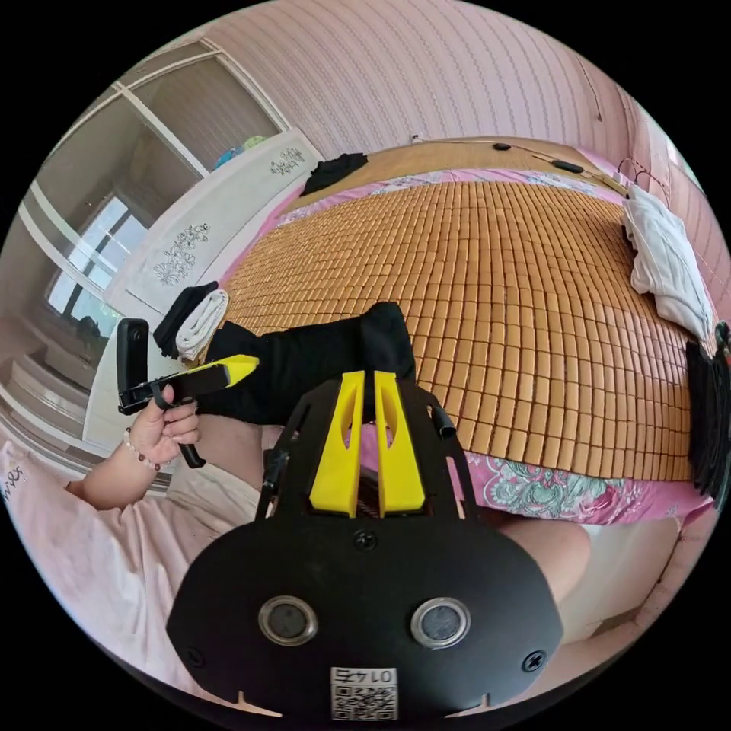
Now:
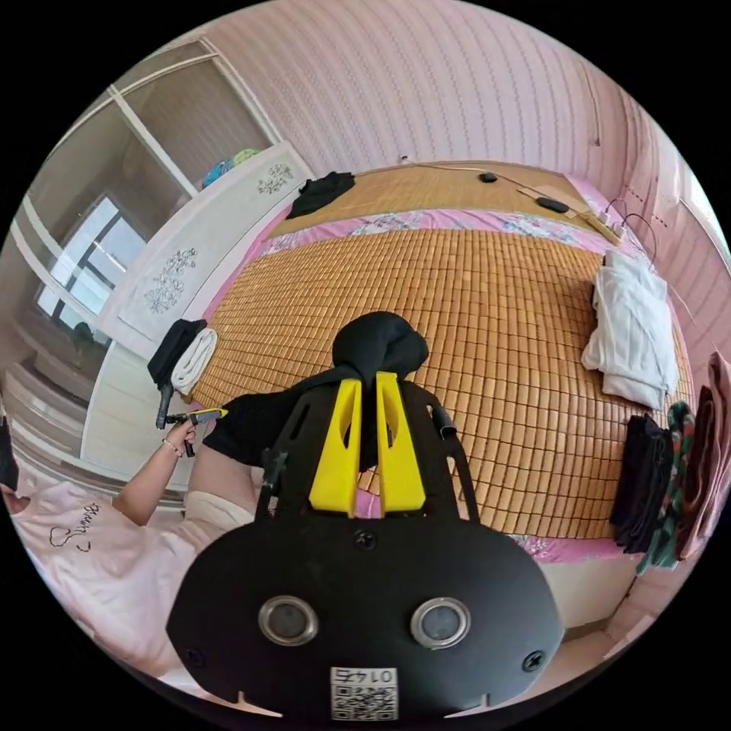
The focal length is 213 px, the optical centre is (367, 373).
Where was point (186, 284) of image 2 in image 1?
[197, 257]
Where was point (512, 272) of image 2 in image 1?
[544, 211]
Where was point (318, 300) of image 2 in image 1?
[340, 246]
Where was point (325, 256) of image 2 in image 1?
[345, 213]
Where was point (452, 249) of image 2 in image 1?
[479, 194]
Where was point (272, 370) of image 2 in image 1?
[289, 314]
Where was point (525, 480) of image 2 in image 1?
[613, 405]
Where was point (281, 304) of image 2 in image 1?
[298, 257]
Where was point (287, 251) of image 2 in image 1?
[303, 219]
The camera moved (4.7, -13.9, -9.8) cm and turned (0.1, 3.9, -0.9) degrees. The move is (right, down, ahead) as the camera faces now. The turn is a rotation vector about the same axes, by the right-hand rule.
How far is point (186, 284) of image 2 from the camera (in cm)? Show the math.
In image 1: (197, 257)
Lens distortion: too large to triangulate
Depth ≈ 86.4 cm
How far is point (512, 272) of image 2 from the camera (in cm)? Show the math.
In image 1: (544, 211)
Lens distortion: too large to triangulate
Depth ≈ 46.4 cm
